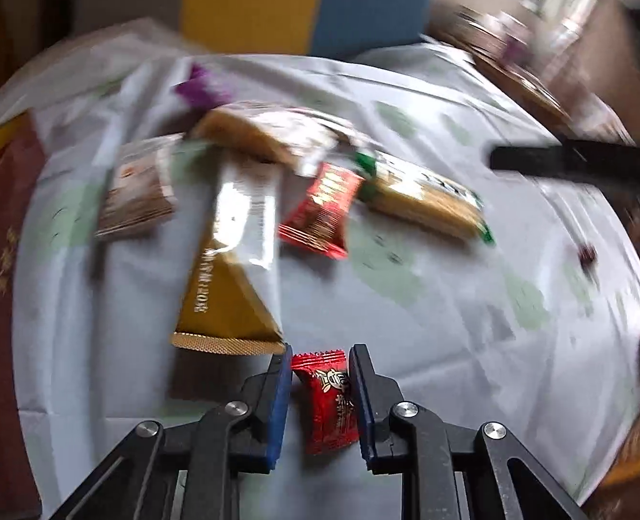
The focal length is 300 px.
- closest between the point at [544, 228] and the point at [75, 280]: point at [75, 280]
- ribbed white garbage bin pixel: not visible
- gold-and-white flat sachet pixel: [230, 266]
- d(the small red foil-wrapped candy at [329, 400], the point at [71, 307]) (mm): 139
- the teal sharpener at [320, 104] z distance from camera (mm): not visible
